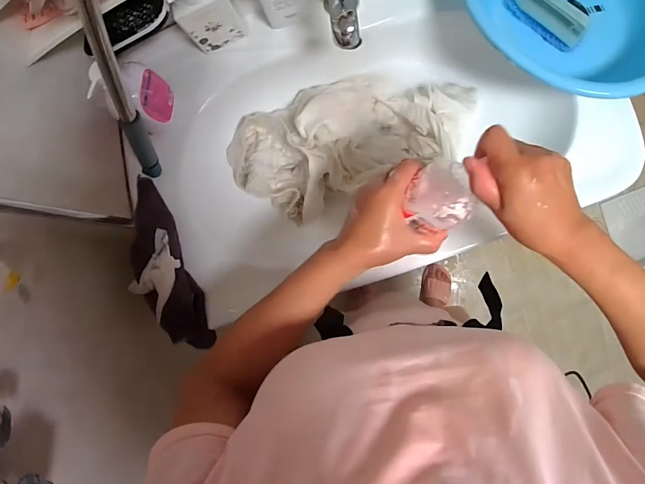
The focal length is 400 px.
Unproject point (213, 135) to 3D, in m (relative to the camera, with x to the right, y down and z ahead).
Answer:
(-0.179, -0.163, 0.603)

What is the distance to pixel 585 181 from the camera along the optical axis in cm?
46.9

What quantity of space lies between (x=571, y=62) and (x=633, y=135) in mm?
152

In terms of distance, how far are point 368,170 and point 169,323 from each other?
1.264ft

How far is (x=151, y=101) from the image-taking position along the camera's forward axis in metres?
0.506

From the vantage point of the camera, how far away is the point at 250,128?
2.163ft

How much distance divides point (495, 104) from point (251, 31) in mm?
430

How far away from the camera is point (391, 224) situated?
395 mm

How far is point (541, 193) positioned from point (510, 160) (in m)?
0.037

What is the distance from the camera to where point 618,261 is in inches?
10.50

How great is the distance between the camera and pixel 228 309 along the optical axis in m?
0.560

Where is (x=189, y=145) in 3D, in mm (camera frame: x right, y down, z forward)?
(-214, -145, 594)

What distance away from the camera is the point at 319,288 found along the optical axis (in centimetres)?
40.4

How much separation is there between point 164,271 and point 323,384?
1.115 feet

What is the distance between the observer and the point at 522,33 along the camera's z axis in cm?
50.7

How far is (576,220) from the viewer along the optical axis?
11.28 inches

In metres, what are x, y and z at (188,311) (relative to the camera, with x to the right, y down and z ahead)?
(-0.199, 0.100, 0.557)

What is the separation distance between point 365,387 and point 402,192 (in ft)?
0.646
